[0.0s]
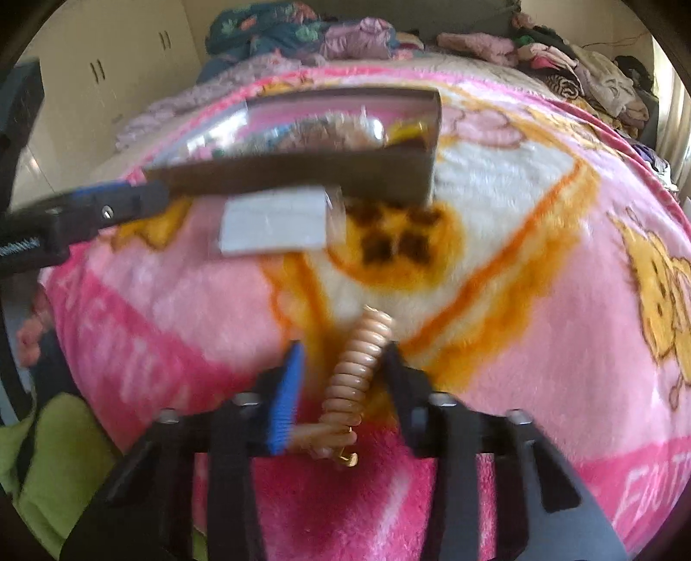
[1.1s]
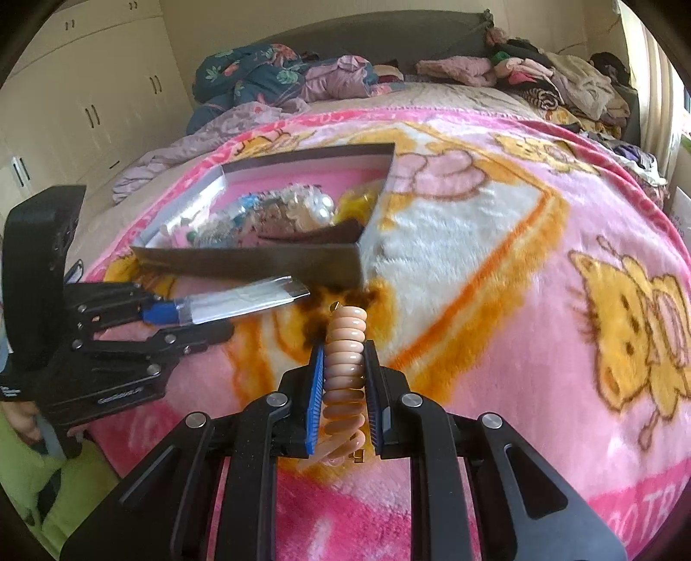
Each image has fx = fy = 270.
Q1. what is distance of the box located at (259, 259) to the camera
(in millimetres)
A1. 195 millimetres.

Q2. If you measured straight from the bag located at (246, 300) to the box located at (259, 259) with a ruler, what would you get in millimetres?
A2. 33 millimetres.

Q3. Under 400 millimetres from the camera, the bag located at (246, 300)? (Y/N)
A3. Y.

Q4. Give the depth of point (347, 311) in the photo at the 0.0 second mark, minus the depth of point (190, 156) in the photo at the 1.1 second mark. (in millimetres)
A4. -681 millimetres.

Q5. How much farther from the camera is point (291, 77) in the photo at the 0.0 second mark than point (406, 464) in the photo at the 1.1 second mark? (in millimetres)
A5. 406 millimetres.

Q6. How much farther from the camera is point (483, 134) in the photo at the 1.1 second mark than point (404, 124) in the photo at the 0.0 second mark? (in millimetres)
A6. 203 millimetres.

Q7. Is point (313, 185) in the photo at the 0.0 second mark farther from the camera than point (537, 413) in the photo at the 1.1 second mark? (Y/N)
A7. Y.

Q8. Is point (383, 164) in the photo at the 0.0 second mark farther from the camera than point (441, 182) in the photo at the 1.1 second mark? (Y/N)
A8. N.

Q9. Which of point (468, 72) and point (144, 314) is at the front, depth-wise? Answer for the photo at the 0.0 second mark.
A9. Point (144, 314).

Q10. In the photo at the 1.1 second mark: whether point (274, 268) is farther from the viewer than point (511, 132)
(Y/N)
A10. N.

